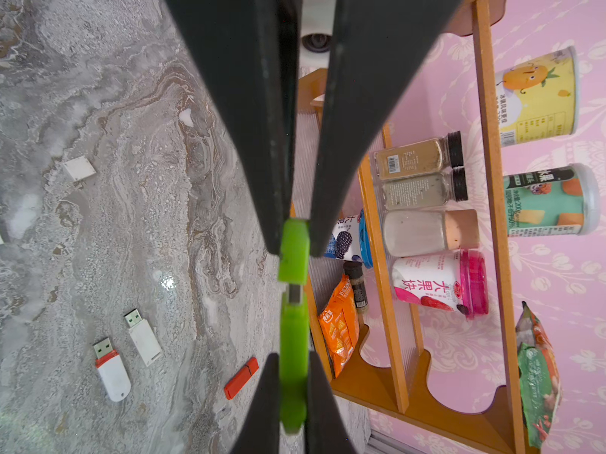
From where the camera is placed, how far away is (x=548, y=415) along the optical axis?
30.8 centimetres

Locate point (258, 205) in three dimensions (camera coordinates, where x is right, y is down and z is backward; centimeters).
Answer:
(-1.1, -0.5, -6.1)

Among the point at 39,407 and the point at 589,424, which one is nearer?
the point at 39,407

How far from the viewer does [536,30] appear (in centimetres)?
38.0

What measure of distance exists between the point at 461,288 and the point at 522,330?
4.27 inches

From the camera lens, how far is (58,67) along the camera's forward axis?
20.4 cm

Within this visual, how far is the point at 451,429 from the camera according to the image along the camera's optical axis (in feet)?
1.20

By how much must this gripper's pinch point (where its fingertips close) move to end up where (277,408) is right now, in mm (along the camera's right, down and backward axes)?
(-2, -4, 27)

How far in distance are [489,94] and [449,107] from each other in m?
0.23

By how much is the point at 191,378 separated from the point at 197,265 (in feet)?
0.39

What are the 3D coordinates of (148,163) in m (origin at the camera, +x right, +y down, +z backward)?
(-0.165, -0.064, -0.261)

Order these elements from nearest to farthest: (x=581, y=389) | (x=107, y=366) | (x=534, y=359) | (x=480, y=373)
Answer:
(x=107, y=366) < (x=534, y=359) < (x=581, y=389) < (x=480, y=373)

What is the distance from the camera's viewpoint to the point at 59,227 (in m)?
0.20

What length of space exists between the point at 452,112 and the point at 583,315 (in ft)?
1.19

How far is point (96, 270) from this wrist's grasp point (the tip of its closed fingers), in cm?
22.0

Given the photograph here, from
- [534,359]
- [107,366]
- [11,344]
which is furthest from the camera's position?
[534,359]

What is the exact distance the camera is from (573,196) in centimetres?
25.1

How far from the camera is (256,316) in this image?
0.38 m

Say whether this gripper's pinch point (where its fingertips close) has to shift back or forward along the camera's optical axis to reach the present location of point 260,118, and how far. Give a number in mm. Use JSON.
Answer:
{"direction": "back", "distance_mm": 51}

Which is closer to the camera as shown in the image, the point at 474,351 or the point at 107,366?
the point at 107,366

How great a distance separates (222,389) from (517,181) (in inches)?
15.98

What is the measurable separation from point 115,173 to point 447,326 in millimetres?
612

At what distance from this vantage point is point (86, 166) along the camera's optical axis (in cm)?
21.1

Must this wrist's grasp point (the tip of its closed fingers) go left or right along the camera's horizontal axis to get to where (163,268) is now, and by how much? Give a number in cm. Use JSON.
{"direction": "left", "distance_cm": 14.7}

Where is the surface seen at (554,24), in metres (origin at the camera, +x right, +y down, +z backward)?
(0.350, -0.265, -0.370)

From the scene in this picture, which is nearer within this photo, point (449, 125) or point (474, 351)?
point (449, 125)

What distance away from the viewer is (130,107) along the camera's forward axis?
24.9 centimetres
